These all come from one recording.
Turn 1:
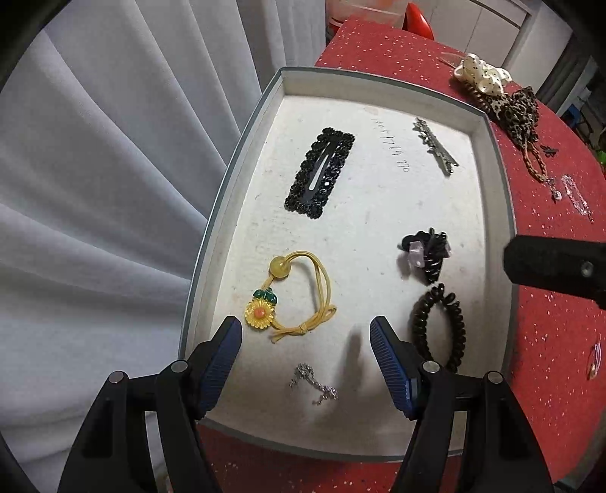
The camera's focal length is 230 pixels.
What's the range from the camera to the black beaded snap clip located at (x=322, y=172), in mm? 166
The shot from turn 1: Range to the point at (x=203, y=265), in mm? 133
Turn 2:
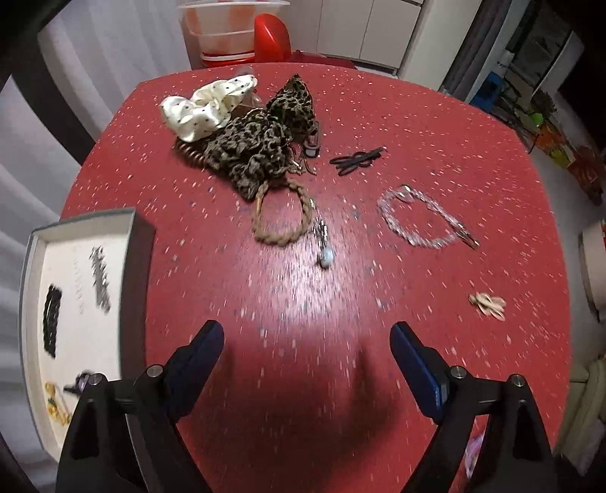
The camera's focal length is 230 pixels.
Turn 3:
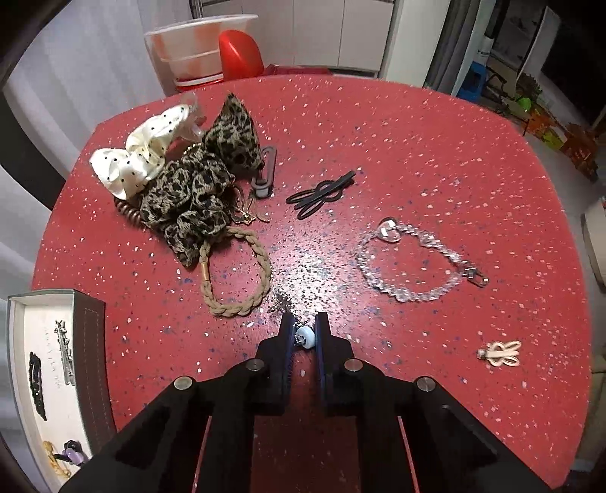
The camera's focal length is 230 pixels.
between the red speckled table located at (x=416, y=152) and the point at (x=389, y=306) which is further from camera red speckled table located at (x=416, y=152)
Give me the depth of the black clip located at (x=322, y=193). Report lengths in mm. 168
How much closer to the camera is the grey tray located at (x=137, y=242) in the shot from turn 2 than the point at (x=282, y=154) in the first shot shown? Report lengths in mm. 32
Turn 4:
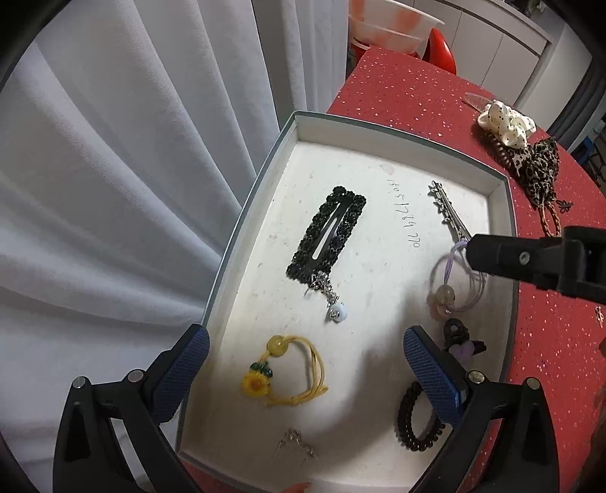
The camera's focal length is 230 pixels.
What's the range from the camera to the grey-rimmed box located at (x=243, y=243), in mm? 160
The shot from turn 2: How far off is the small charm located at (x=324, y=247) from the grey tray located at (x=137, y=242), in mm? 147
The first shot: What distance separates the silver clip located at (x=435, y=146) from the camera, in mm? 169
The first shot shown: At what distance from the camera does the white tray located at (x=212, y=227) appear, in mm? 137
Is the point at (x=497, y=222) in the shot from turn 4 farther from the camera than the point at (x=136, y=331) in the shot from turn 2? yes
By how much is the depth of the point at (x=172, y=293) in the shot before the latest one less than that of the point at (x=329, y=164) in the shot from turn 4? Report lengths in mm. 52
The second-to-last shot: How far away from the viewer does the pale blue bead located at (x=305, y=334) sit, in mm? 133
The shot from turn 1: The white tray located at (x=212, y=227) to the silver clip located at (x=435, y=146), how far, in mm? 196
